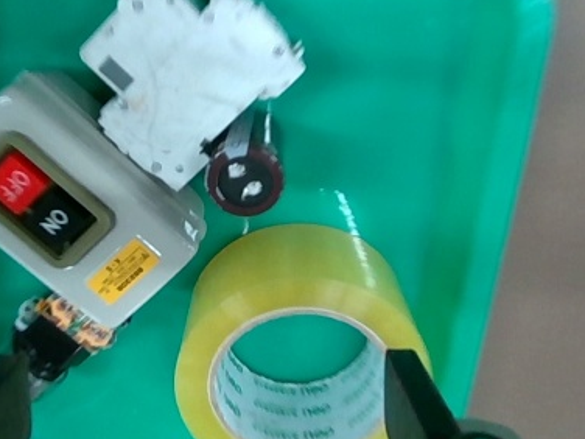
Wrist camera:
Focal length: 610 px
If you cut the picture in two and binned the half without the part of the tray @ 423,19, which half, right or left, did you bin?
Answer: Left
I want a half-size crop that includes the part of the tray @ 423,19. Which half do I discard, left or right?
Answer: Left
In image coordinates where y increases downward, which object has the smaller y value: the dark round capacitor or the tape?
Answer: The dark round capacitor
